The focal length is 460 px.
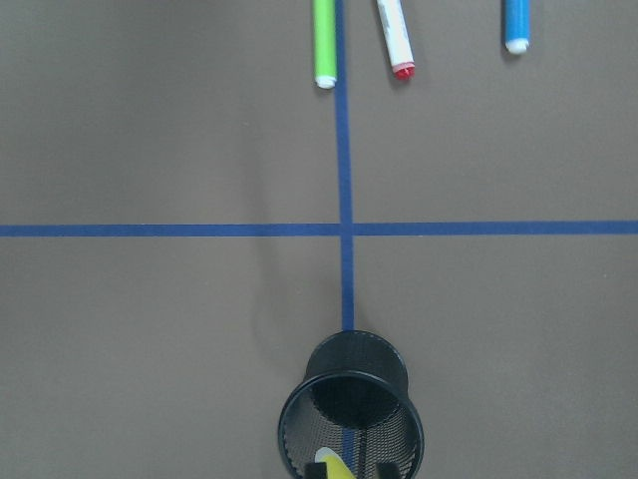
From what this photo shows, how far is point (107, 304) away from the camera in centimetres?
39.9

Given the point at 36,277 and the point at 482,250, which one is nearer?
the point at 482,250

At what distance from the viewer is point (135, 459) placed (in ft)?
1.346

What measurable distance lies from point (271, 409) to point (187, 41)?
0.308 m

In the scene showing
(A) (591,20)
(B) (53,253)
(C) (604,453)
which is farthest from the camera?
(B) (53,253)

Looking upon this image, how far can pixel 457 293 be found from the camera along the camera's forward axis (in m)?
0.359

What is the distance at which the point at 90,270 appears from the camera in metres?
0.399

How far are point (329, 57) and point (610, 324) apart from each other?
291 mm

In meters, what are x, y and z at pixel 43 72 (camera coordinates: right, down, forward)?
(-0.231, -0.142, 0.387)

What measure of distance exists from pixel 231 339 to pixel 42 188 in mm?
209

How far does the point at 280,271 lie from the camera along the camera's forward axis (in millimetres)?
376

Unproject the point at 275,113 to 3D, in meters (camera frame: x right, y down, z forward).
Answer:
(-0.034, -0.101, 0.365)

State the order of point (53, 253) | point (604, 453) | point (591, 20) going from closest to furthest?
point (591, 20) → point (604, 453) → point (53, 253)

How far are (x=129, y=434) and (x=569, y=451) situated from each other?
1.204ft

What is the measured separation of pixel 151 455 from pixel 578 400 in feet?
1.176

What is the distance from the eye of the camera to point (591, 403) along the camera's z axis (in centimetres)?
35.4

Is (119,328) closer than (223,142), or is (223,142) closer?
(223,142)

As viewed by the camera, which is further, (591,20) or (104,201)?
(104,201)

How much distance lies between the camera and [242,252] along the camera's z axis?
0.379 m

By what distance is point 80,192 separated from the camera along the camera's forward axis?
39.3cm

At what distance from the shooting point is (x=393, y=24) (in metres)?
0.335

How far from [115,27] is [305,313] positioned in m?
0.280

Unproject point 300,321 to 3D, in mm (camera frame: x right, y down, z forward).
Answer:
(-15, 66, 378)
